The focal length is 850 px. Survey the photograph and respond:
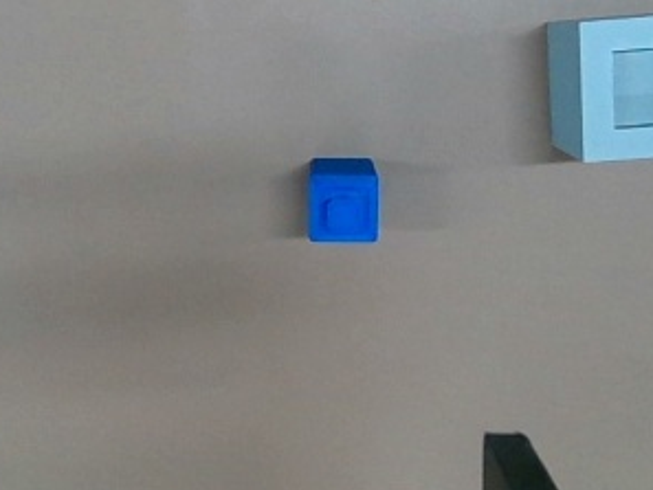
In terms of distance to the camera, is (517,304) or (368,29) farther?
(517,304)

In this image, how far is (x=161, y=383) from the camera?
67.3 cm

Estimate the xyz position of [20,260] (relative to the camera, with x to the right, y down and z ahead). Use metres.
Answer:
(-0.235, 0.011, 0.647)

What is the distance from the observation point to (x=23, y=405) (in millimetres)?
678

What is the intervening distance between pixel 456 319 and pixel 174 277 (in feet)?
0.710

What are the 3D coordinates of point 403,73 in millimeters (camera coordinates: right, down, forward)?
(56, -126, 611)

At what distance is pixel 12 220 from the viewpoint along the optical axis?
25.16 inches

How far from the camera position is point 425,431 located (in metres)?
0.684

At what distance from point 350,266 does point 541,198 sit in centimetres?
15.1

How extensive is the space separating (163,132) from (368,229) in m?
0.176

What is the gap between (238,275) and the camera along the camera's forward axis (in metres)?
0.651

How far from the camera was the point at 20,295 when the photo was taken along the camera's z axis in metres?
0.655

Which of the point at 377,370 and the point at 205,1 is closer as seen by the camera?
the point at 205,1

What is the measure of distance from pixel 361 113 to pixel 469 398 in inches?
9.33

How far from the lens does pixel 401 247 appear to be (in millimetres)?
645

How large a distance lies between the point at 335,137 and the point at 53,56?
21.6 cm

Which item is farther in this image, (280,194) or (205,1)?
(280,194)

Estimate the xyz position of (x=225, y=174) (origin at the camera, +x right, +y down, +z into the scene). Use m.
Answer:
(-0.076, -0.053, 0.630)

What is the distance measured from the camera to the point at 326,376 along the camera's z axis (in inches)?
26.45

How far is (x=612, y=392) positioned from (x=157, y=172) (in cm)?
38.5

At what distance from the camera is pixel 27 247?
644 mm
